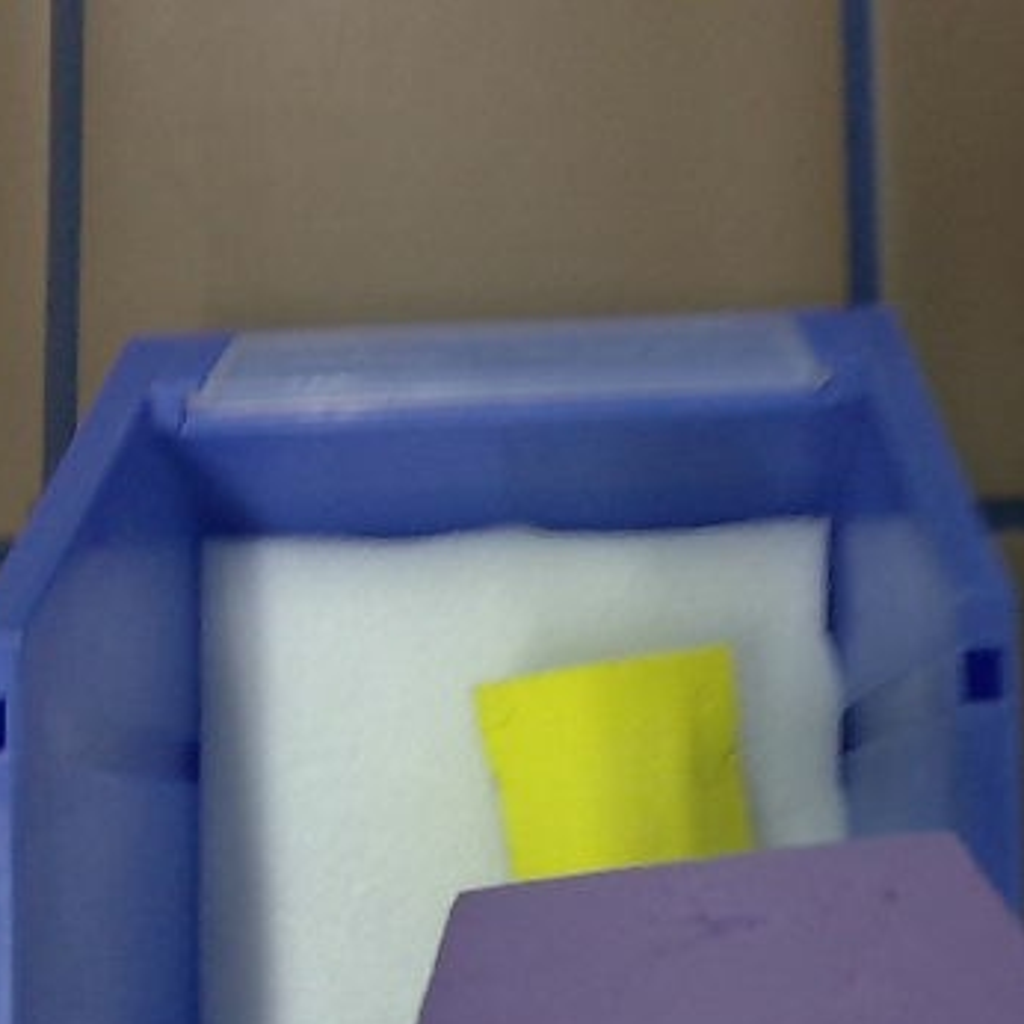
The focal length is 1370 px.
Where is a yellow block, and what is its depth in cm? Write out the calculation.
Location: (614, 759)
Edges: (499, 781), (739, 747)
Span in the image = sqrt((739 - 499)**2 + (781 - 747)**2) = 242 px
True span ~ 5.5 cm
Depth = focal length * true span / span in the image = 1370 * 5.5 / 242 = 31.1 cm
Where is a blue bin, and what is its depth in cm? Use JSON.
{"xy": [640, 424], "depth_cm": 34.6}
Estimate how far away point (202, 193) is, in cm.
41.3
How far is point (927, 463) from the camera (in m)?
0.30
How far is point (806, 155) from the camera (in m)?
0.42
